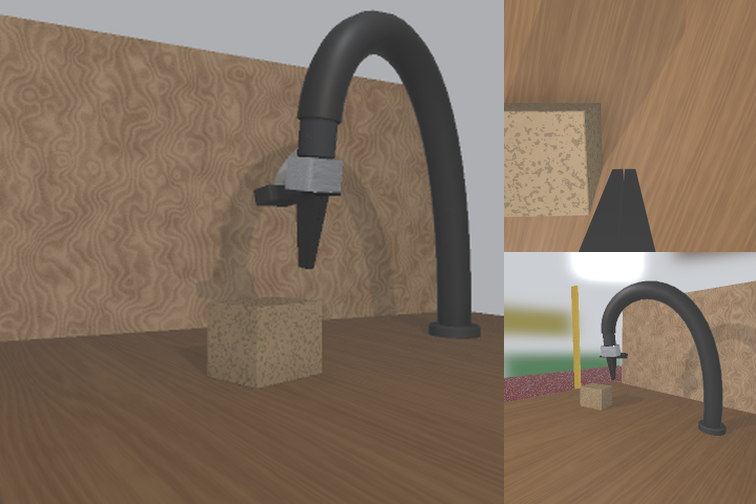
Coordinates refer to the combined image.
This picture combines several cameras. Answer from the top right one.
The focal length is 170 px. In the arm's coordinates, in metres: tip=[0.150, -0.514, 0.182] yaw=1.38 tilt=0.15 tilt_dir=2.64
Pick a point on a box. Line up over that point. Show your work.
Box: at (551, 158)
Going straight down, the gripper lands at: (624, 130)
Gap right in the picture ≈ -0.055 m
Gap up in the picture ≈ 0.000 m
Picture right, in the arm's axes = (cos(yaw), sin(yaw)) = (cos(1.38), sin(1.38)) = (0.190, 0.982)
Picture up, in the arm's axes = (-sin(yaw), cos(yaw)) = (-0.982, 0.190)
Move = gap right × picture right + gap up × picture up = -0.055 × (0.190, 0.982) + 0.000 × (-0.982, 0.190) = (-0.010, -0.054) m
New position = tip + move = (0.150, -0.514) + (-0.010, -0.054) = (0.140, -0.568) m
Distance to move = √((-0.010)² + (-0.054)²) = 0.055 m
Already lined up (within 0.02 m)? 0.055 ≥ 0.02, so no
